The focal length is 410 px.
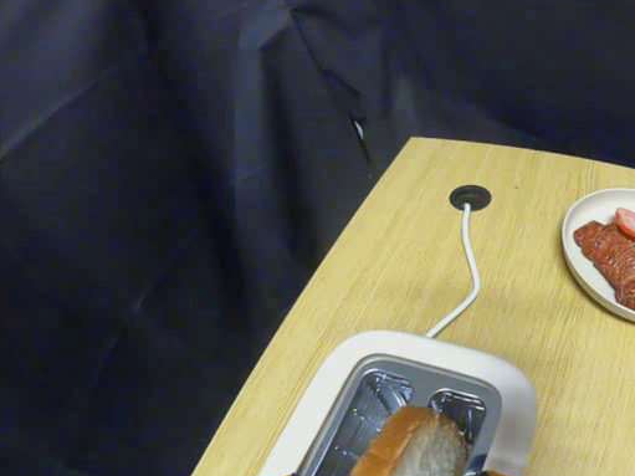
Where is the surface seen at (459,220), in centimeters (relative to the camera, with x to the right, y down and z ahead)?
(18.0, -3.0, 50.5)

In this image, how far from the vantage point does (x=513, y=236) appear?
45.3 centimetres

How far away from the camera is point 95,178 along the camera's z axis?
2.009 feet

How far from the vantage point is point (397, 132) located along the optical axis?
2.993ft

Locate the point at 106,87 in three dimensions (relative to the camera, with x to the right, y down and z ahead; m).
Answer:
(-0.370, -0.313, 0.591)

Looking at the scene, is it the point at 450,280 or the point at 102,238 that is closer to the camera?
the point at 450,280

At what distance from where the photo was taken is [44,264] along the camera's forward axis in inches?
21.78

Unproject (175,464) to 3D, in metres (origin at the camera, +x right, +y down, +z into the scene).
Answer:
(-0.324, 0.514, 0.695)

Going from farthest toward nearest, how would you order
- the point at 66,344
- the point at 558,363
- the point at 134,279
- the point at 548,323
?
the point at 134,279
the point at 66,344
the point at 548,323
the point at 558,363

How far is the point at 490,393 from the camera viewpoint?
6.70 inches

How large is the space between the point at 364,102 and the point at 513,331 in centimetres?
69.0

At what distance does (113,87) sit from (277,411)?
0.643 metres

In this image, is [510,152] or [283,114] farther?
[283,114]

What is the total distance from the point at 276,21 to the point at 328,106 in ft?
0.831

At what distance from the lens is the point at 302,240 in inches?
38.91

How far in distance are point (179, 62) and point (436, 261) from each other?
636mm

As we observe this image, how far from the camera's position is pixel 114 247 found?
0.655m

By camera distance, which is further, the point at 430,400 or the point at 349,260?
the point at 349,260

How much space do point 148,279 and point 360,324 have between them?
458mm

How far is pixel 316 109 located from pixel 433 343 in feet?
2.479

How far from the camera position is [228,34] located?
0.708 metres

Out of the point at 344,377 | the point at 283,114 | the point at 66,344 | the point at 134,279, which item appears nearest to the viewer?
the point at 344,377

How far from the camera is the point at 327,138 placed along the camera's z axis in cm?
89.5
